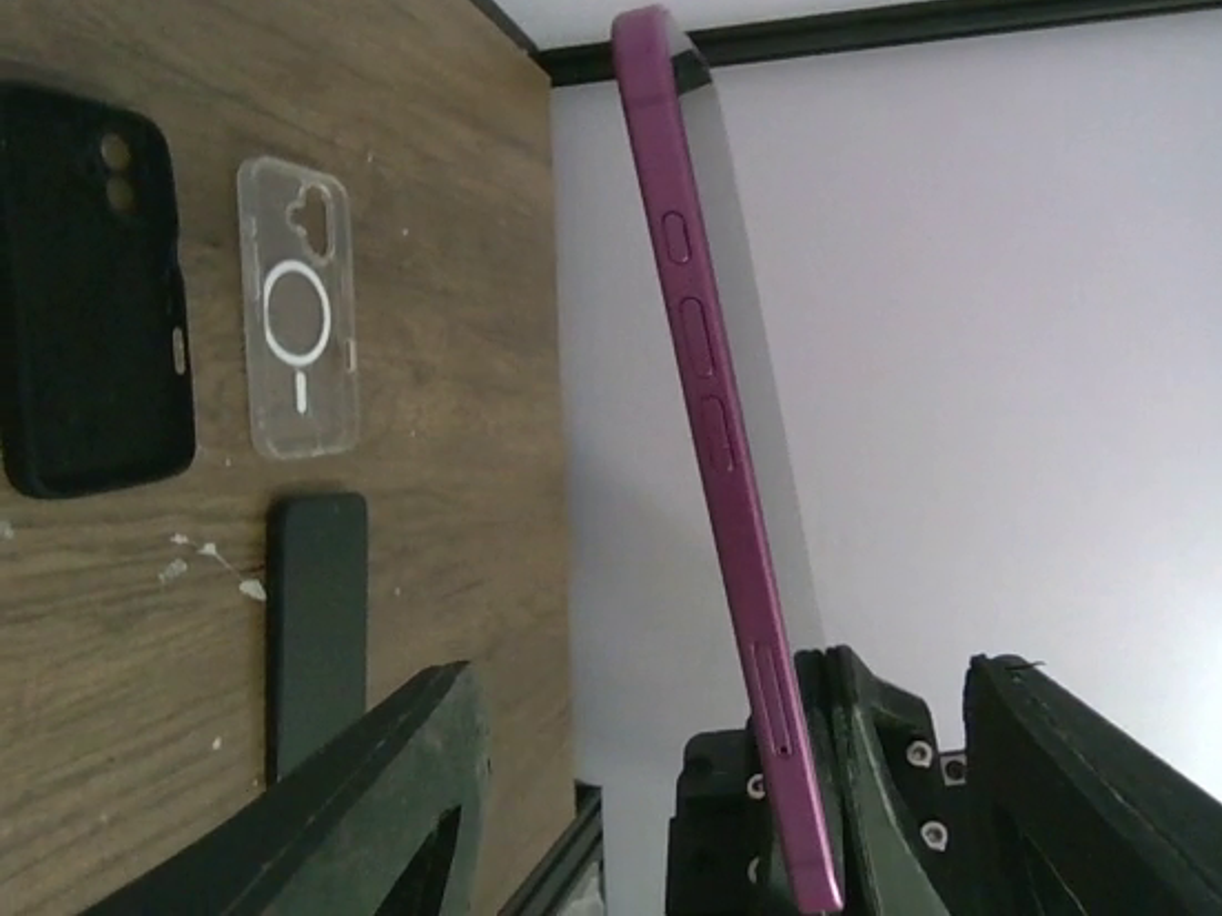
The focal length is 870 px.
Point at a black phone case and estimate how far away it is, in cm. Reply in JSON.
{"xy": [96, 382], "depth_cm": 33.7}
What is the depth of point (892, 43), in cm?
82.8
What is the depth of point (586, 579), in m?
0.873
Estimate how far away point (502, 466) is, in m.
0.697
